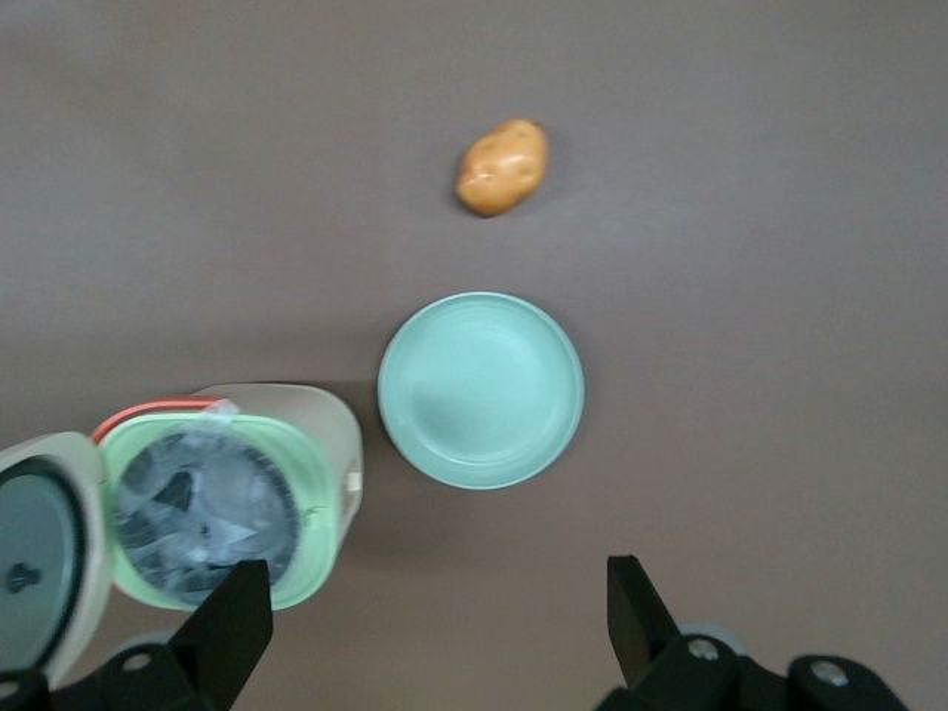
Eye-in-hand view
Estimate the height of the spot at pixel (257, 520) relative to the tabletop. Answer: 187 mm.
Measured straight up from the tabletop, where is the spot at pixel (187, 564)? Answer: 192 mm.
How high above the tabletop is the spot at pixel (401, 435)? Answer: 18 mm.
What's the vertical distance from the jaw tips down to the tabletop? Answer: 435 mm.
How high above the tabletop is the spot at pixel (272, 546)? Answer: 187 mm.
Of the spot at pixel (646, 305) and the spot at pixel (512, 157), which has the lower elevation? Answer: The spot at pixel (646, 305).
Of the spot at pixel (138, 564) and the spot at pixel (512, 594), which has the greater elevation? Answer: The spot at pixel (138, 564).
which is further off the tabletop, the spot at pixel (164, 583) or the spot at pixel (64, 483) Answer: The spot at pixel (64, 483).
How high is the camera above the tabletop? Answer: 580 mm.
